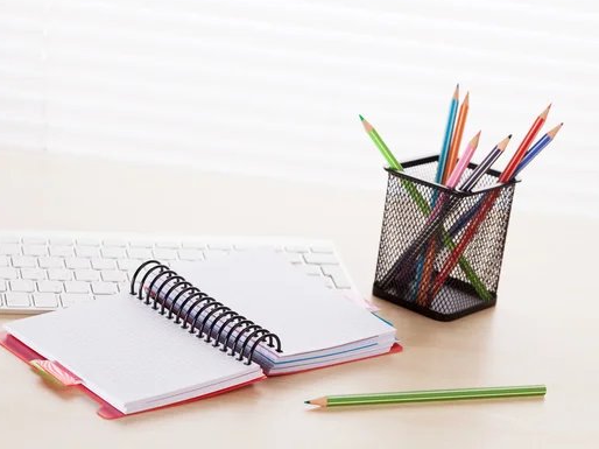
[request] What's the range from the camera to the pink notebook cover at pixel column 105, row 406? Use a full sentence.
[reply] Looking through the camera, the pink notebook cover at pixel column 105, row 406 is about 1.07 m away.
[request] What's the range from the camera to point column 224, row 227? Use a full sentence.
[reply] Looking through the camera, point column 224, row 227 is about 1.39 m away.
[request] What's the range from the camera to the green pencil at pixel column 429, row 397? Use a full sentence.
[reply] Looking through the camera, the green pencil at pixel column 429, row 397 is about 1.13 m away.
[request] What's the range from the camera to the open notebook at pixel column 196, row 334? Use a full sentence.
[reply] Looking through the camera, the open notebook at pixel column 196, row 334 is about 1.16 m away.
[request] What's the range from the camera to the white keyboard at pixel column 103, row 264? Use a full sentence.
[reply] Looking through the camera, the white keyboard at pixel column 103, row 264 is about 1.27 m away.
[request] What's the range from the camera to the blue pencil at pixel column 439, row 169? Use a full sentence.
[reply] Looking through the camera, the blue pencil at pixel column 439, row 169 is about 1.25 m away.
